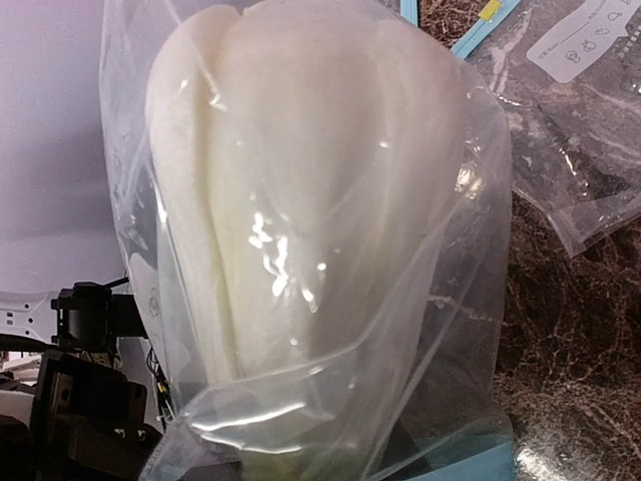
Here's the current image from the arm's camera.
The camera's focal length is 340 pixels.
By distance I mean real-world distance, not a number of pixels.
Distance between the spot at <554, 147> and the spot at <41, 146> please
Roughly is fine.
Roughly 65 cm in a straight line.

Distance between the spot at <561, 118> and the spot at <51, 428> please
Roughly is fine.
Roughly 27 cm in a straight line.

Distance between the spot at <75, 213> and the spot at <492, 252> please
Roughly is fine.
Roughly 65 cm in a straight line.

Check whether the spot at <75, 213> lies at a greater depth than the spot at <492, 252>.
Yes

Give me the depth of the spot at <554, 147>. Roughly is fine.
The depth is 13 cm.

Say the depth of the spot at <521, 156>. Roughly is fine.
It's about 14 cm away.

